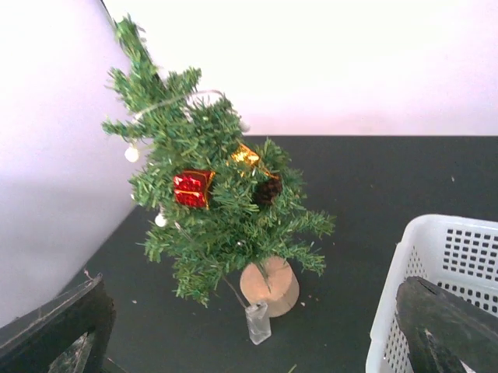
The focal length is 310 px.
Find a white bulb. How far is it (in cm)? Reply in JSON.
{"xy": [132, 155], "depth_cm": 34.3}
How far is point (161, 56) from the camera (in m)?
0.925
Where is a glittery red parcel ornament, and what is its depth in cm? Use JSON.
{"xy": [192, 183], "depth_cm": 32.1}
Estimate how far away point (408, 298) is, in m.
0.088
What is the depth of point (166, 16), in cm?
81.2
